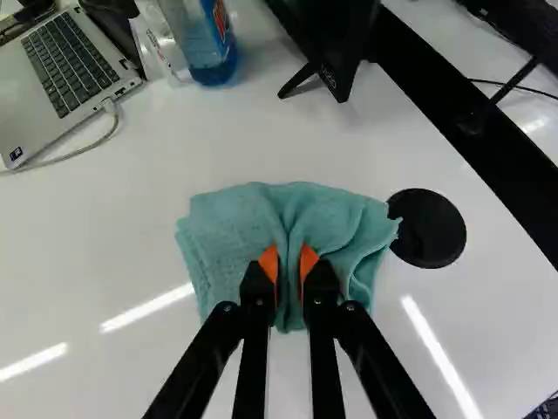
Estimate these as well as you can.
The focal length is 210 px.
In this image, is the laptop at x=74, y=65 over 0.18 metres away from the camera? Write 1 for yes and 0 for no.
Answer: 1
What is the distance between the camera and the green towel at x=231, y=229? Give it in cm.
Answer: 20.4
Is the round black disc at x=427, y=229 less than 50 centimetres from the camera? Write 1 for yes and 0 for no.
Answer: 1
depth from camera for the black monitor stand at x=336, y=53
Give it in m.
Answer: 0.199
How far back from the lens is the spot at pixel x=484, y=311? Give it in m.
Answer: 0.193
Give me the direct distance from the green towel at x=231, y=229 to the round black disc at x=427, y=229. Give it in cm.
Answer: 20.5
